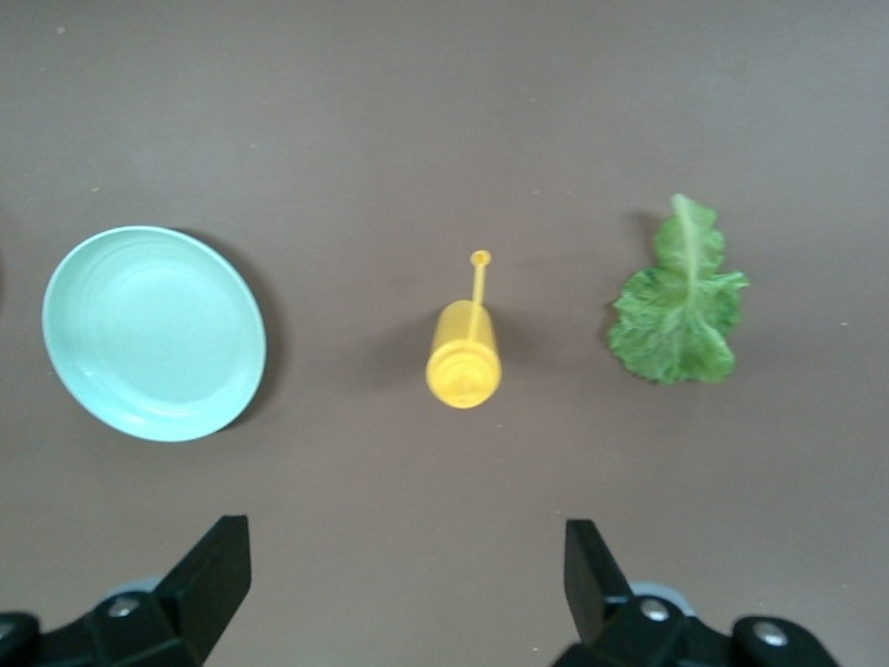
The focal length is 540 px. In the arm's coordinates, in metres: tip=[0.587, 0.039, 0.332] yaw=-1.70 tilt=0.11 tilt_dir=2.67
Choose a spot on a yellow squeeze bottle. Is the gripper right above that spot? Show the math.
Yellow squeeze bottle: pixel (464, 361)
Where the gripper would land: (439, 363)
Gap right in the image ≈ 0.017 m
Gap up in the image ≈ 0.003 m
Image right, in the arm's axes = (cos(yaw), sin(yaw)) = (cos(-1.70), sin(-1.70)) = (-0.129, -0.992)
Image up, in the arm's axes = (-sin(yaw), cos(yaw)) = (0.992, -0.129)
Move = gap right × image right + gap up × image up = 0.017 × (-0.129, -0.992) + 0.003 × (0.992, -0.129) = (0.001, -0.017) m
Target = tip + move = (0.587, 0.039) + (0.001, -0.017) = (0.588, 0.022) m
Length of the move = √(0.001² + (-0.017)²) = 0.017 m
Lined up (within 0.02 m)? 0.017 < 0.02, so yes
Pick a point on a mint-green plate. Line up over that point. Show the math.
Mint-green plate: pixel (156, 332)
Where the gripper would land: (439, 363)
Gap right in the image ≈ -0.268 m
Gap up in the image ≈ -0.009 m, ignoring height (the point only appears above the landing spot because of the viewpoint)
Image right, in the arm's axes = (cos(yaw), sin(yaw)) = (cos(-1.70), sin(-1.70)) = (-0.129, -0.992)
Image up, in the arm's axes = (-sin(yaw), cos(yaw)) = (0.992, -0.129)
Move = gap right × image right + gap up × image up = -0.268 × (-0.129, -0.992) + (-0.009) × (0.992, -0.129) = (0.026, 0.267) m
Target = tip + move = (0.587, 0.039) + (0.026, 0.267) = (0.613, 0.306) m
Length of the move = √(0.026² + 0.267²) = 0.268 m
Lined up already (within 0.02 m)? 0.268 ≥ 0.02, so no
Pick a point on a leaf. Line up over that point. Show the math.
Leaf: pixel (677, 306)
Where the gripper would land: (439, 363)
Gap right in the image ≈ 0.199 m
Gap up in the image ≈ 0.016 m
Image right, in the arm's axes = (cos(yaw), sin(yaw)) = (cos(-1.70), sin(-1.70)) = (-0.129, -0.992)
Image up, in the arm's axes = (-sin(yaw), cos(yaw)) = (0.992, -0.129)
Move = gap right × image right + gap up × image up = 0.199 × (-0.129, -0.992) + 0.016 × (0.992, -0.129) = (-0.010, -0.199) m
Target = tip + move = (0.587, 0.039) + (-0.010, -0.199) = (0.577, -0.160) m
Length of the move = √((-0.010)² + (-0.199)²) = 0.199 m
Lined up already (within 0.02 m)? 0.199 ≥ 0.02, so no
